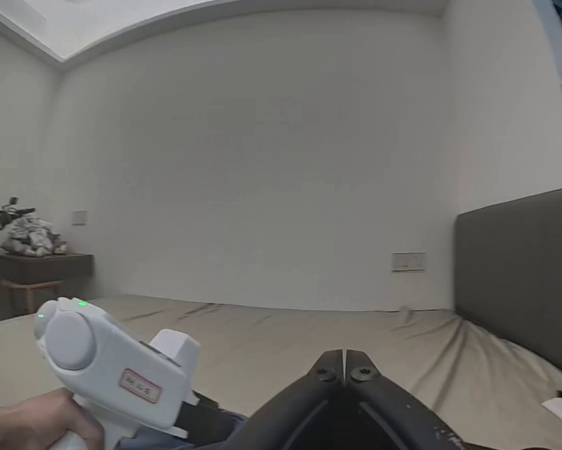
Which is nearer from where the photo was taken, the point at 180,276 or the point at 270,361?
the point at 270,361

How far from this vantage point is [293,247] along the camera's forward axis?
1.423 meters

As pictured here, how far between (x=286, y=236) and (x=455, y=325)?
0.913m

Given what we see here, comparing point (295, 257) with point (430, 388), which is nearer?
point (430, 388)

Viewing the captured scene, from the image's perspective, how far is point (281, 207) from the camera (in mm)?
1446

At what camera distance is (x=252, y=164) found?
149.3 cm

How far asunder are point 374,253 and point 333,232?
0.235m

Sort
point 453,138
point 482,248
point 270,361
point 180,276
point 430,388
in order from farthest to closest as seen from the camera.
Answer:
point 180,276
point 453,138
point 482,248
point 270,361
point 430,388

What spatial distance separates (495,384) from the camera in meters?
0.461

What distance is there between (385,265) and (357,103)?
0.882 metres

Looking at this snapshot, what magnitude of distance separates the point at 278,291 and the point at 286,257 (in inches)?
7.16

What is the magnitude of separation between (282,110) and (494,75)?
1088mm

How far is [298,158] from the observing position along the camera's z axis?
1443 mm

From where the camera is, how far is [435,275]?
1.264m

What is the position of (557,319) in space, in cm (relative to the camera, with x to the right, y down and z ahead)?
(68.5, 24.8, 43.5)

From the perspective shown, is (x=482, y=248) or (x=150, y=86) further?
(x=150, y=86)

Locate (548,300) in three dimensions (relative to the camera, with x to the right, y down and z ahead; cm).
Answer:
(69.6, 20.5, 48.3)

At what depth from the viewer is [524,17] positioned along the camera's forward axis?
1.767ft

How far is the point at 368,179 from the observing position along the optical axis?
1.363 metres

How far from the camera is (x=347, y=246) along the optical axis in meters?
1.367

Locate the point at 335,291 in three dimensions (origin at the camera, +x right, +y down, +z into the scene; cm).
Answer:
(27.1, 33.6, 136.8)

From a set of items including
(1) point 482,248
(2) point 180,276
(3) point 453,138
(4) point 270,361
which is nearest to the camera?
(4) point 270,361

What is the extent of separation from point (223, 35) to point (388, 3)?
108.6 centimetres
